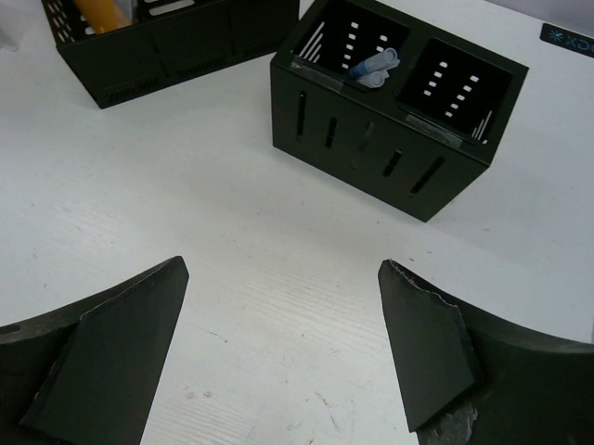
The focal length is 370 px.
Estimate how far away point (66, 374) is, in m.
0.073
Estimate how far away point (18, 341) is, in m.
0.064
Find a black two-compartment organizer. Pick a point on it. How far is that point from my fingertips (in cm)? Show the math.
Where the fingertips would meet: pixel (281, 268), depth ≈ 14.9 cm
Black two-compartment organizer: pixel (409, 141), depth ≈ 28.8 cm
Ahead = object depth − fingertip depth = 28.8 − 14.9 = 13.9 cm
Right of the fingertips ≈ 9.6 cm
Down from the fingertips ≈ -8.5 cm
Total distance = √(ahead² + right² + down²) = √(13.9² + 9.6² + (-8.5)²) = 18.9 cm
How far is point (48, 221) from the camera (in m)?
0.371
